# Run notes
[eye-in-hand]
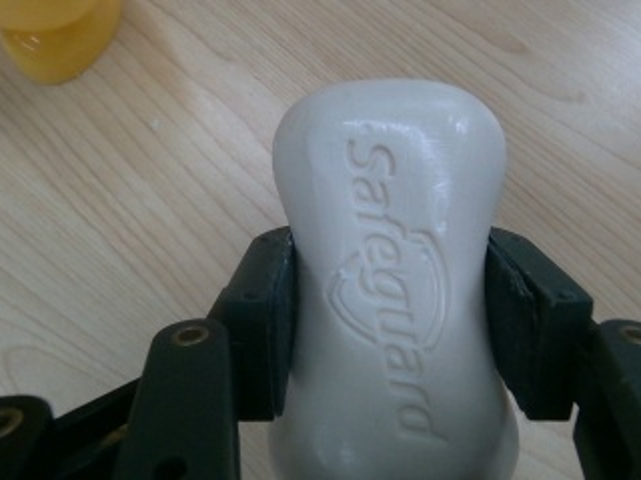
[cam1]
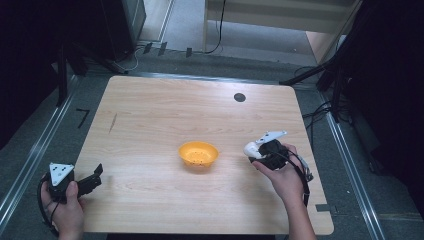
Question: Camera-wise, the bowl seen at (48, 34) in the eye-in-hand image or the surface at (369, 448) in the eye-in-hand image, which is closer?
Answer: Of the surface at (369, 448) in the eye-in-hand image and the bowl seen at (48, 34) in the eye-in-hand image, the one nearer the lens is the surface at (369, 448) in the eye-in-hand image.

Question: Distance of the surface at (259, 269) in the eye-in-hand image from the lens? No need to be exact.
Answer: The camera's distance to the surface at (259, 269) in the eye-in-hand image comes out to 0.08m.

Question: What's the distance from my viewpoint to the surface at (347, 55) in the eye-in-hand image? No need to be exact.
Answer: Along the camera's viewing axis, the surface at (347, 55) in the eye-in-hand image is 0.18m out.

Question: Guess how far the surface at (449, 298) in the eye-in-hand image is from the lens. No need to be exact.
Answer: The range from the camera to the surface at (449, 298) in the eye-in-hand image is 0.08m.

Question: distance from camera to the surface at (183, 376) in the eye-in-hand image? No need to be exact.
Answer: The camera sees the surface at (183, 376) in the eye-in-hand image at a depth of 0.06m.

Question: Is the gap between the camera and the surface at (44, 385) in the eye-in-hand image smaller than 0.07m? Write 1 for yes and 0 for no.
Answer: 0

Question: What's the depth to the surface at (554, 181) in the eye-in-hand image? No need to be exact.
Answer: The distance between the lens and the surface at (554, 181) in the eye-in-hand image is 0.17m.

